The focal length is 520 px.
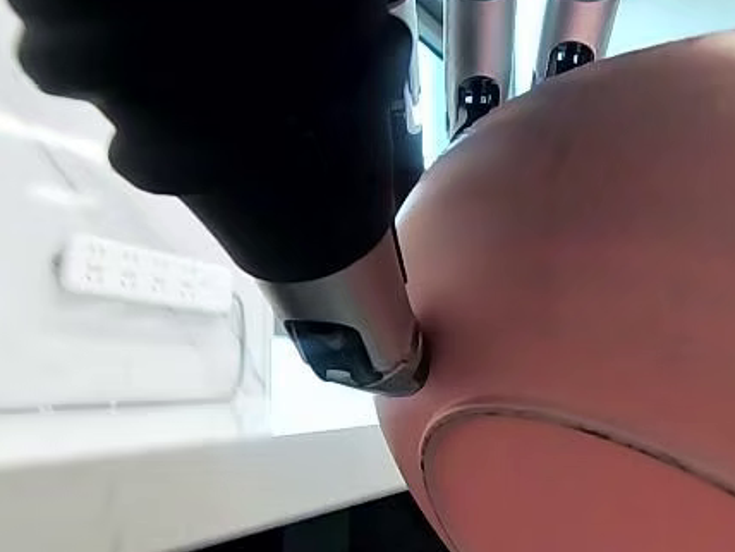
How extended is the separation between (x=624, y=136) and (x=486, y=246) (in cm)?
2.6

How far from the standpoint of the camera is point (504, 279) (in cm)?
8.5

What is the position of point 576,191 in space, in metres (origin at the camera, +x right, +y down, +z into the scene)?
(0.030, -0.012, 0.074)

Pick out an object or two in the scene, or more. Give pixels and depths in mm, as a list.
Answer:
- pink cup [696,356]: 61 mm

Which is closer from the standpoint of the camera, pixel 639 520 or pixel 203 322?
pixel 639 520

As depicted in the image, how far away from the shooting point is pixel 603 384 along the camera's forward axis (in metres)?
0.071

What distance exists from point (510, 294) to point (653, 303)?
0.91 inches

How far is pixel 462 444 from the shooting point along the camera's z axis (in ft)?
0.348

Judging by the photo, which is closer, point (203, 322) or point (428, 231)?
point (428, 231)

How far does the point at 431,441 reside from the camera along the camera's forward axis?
0.112 m

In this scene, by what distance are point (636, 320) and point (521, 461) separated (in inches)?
1.69

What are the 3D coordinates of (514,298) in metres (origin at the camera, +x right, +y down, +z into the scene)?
(0.024, 0.004, 0.083)

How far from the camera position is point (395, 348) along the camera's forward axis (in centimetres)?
8.9

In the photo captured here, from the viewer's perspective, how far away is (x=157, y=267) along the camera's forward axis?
2.129ft

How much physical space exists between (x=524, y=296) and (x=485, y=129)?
3.2 centimetres

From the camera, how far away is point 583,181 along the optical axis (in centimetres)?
7.4

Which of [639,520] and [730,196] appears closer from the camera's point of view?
[730,196]

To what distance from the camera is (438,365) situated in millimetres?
101
